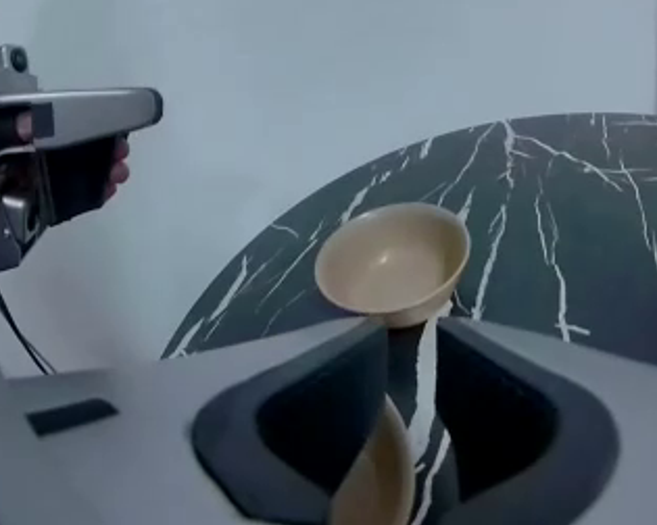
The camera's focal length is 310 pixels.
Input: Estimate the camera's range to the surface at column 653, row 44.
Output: around 402 millimeters
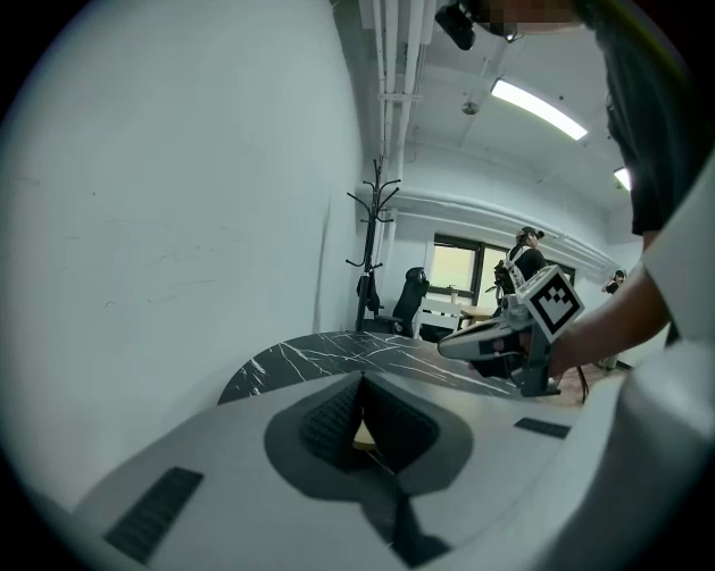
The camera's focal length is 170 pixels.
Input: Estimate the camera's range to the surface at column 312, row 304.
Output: around 1131 millimeters
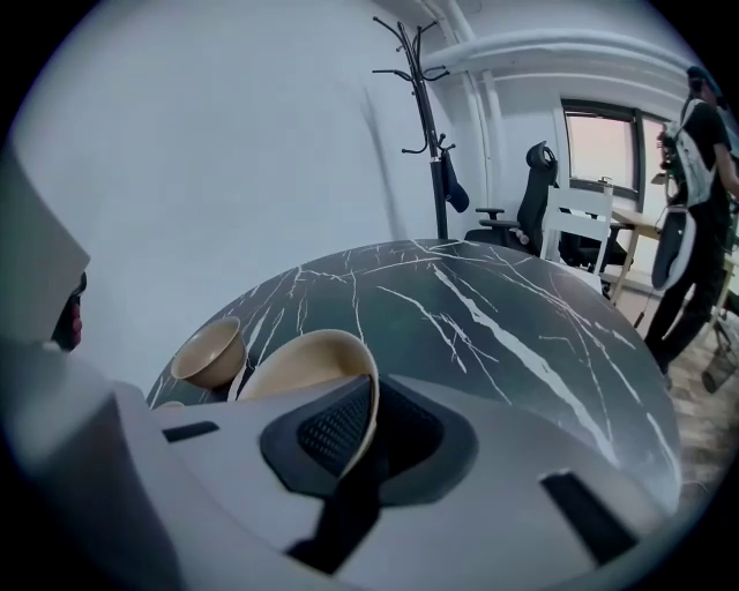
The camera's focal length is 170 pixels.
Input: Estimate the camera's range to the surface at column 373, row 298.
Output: around 280 millimeters
